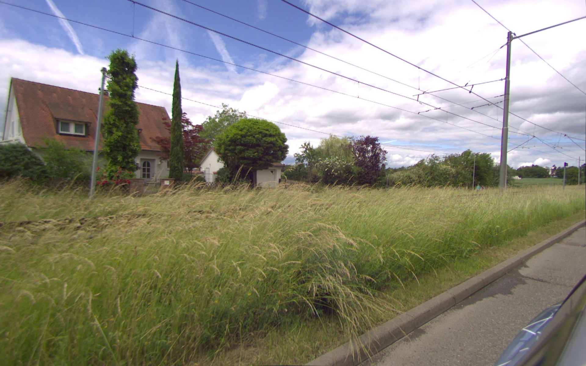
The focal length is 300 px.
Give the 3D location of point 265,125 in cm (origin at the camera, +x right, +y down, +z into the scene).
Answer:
(-187, -410, 2383)

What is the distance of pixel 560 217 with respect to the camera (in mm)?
11009

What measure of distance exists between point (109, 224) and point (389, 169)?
116ft

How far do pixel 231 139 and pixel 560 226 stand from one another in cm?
1974

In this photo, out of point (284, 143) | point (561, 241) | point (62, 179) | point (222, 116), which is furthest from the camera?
point (222, 116)

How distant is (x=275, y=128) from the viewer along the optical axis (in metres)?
24.5

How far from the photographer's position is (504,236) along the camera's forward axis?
6857mm

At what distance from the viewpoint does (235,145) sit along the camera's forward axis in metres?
24.3

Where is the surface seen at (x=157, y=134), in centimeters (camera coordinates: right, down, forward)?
(-1337, -442, 3070)

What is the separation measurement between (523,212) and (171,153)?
64.6 feet

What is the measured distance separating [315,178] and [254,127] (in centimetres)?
1648

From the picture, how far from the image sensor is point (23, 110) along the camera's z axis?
76.0 ft

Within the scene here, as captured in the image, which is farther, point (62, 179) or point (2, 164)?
point (62, 179)

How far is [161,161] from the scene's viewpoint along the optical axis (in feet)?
97.3

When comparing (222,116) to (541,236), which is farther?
(222,116)

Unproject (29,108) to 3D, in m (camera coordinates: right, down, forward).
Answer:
(-20.22, -5.31, 23.61)

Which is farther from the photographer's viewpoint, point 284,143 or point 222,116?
point 222,116

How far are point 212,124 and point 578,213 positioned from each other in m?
36.5

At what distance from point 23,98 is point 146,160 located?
9.89 metres

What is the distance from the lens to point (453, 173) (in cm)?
4664

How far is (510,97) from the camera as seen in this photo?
53.5ft

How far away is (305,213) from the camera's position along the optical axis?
5.27 m

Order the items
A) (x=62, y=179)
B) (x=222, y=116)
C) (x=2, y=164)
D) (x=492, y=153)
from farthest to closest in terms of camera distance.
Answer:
(x=492, y=153), (x=222, y=116), (x=62, y=179), (x=2, y=164)
